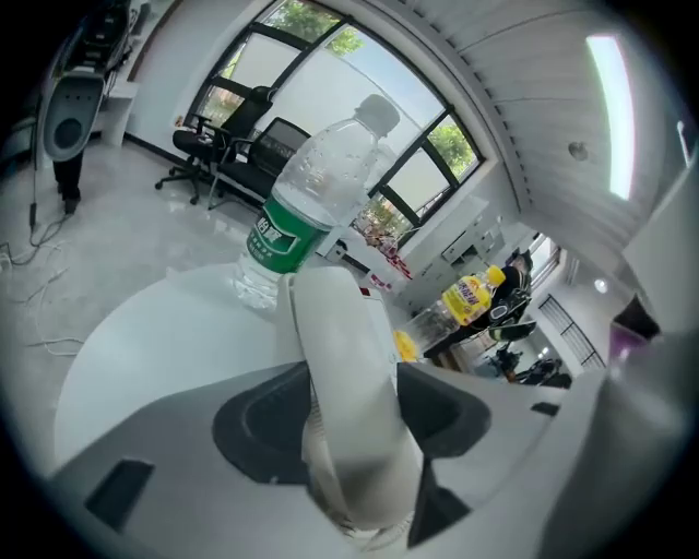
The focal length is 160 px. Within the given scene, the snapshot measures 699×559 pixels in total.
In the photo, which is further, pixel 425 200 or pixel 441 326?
pixel 425 200

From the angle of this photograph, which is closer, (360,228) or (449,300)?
(449,300)

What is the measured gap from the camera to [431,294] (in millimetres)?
2391

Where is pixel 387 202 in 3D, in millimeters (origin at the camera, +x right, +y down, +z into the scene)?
(516, -1128, 2198)

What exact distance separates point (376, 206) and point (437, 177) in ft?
3.460

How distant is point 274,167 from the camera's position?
4.172 ft

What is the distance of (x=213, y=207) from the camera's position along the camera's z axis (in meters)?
1.192

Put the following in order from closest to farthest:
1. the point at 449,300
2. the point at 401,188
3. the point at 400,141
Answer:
1. the point at 449,300
2. the point at 400,141
3. the point at 401,188

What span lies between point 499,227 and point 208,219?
11.089ft

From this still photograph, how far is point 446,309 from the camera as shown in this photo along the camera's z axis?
0.256 metres

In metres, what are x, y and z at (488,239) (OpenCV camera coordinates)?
(1.944, -0.586, 1.891)

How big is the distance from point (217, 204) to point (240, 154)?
2.656 ft

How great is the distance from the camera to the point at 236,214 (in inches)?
53.98

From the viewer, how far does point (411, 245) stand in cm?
243.6

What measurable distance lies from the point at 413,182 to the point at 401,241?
36.46 inches

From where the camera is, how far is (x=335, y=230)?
1.753 metres

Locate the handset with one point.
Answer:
[333, 349]

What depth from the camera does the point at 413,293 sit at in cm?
231.6
